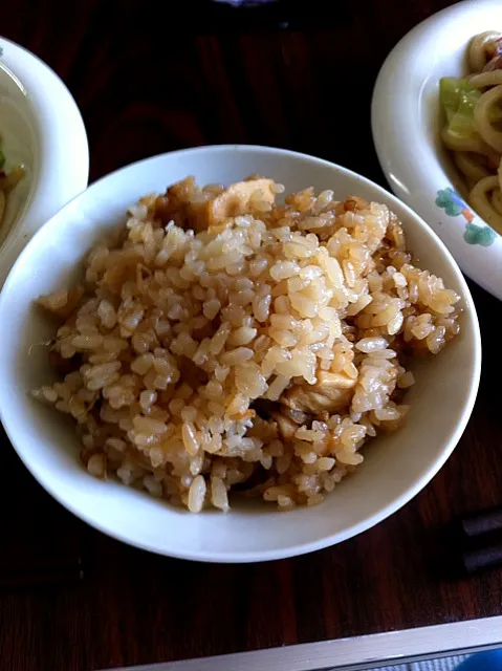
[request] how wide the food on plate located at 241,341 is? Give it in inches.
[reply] approx. 4.0 inches
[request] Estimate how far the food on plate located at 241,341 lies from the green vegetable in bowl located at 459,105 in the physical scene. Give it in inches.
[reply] approx. 5.0 inches
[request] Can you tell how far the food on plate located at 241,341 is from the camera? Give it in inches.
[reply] approx. 8.8 inches
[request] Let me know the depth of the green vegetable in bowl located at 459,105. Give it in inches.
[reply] approx. 11.9 inches
